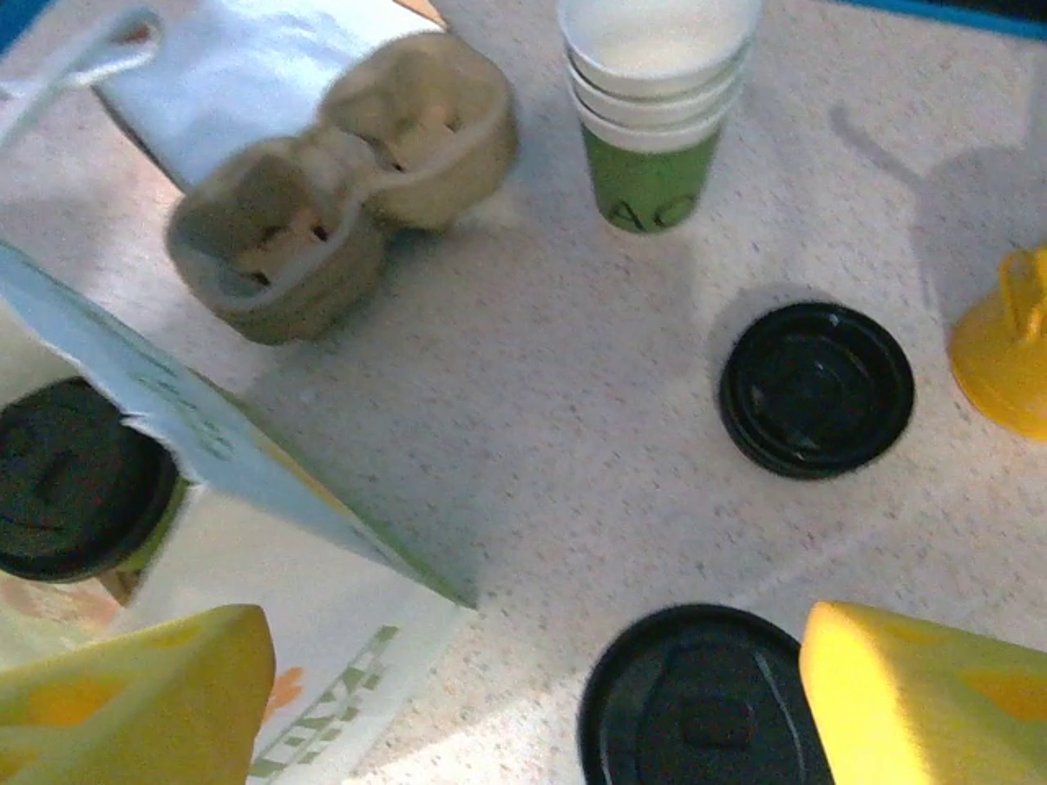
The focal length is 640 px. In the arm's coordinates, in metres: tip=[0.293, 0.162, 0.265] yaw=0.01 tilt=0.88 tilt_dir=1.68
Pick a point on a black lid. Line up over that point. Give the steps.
Black lid: at (696, 712)
Going straight down, the gripper lands at: (586, 663)
Gap right in the image ≈ 0.035 m
Gap up in the image ≈ -0.015 m
Image right, in the arm's axes = (cos(yaw), sin(yaw)) = (cos(0.01), sin(0.01)) = (1.000, 0.010)
Image up, in the arm's axes = (-sin(yaw), cos(yaw)) = (-0.010, 1.000)
Move = gap right * image right + gap up * image up = 0.035 * (1.000, 0.010) + (-0.015) * (-0.010, 1.000) = (0.035, -0.015) m
Target = tip + move = (0.293, 0.162) + (0.035, -0.015) = (0.328, 0.147) m
Distance to move = sqrt(0.035^2 + (-0.015)^2) = 0.038 m
Lined up already (within 0.02 m)? 0.038 >= 0.02, so no
